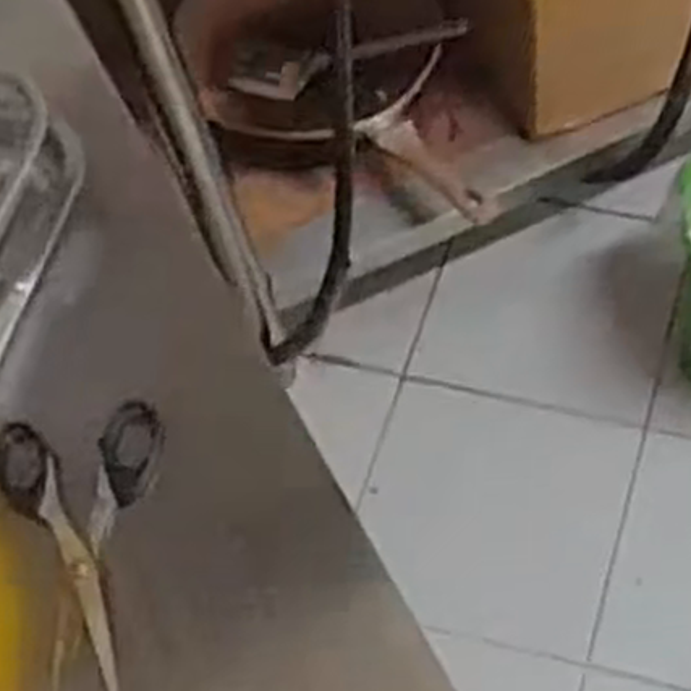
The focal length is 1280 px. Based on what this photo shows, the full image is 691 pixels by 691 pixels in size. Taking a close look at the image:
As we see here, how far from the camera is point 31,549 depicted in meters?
0.601

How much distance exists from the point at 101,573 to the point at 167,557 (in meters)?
0.031

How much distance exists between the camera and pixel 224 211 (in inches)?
51.55

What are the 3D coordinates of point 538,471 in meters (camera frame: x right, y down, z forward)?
(0.219, 0.144, 1.439)

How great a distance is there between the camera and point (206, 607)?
1.896 feet

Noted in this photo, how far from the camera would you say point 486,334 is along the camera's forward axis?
1607 millimetres

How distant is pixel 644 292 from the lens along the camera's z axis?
1485 mm

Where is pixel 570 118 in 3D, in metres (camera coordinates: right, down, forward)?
(0.246, -0.246, 1.402)

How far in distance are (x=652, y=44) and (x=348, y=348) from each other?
0.491 meters

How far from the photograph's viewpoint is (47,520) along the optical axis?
23.92 inches

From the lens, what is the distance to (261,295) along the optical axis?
142.0 cm

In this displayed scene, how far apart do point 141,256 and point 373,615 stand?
0.834ft

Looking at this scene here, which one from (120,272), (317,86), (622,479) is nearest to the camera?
(120,272)

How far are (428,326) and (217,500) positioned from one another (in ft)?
3.435

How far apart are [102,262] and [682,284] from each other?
899 mm

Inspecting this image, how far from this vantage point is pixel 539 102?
4.636ft

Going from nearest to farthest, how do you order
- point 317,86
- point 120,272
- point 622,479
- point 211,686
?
point 211,686 < point 120,272 < point 622,479 < point 317,86

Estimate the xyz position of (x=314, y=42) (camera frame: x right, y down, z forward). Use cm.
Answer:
(-3.4, -35.5, 156.0)

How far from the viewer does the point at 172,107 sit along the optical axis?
1192 mm

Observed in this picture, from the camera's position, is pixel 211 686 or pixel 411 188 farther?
pixel 411 188

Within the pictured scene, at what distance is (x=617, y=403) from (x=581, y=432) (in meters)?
0.117

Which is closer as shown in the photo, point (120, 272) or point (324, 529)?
point (324, 529)
